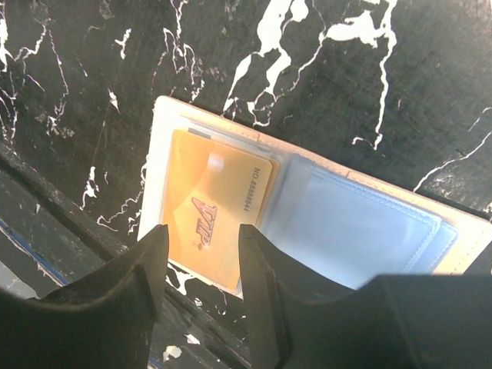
<question>Sideways distance, fingertips to the tan card holder at <350, 231>?</question>
<answer>Right: 7.3 cm.</answer>
<question>What distance is the tan card holder at <350, 231> from the camera at?</question>
<answer>15.2 cm.</answer>
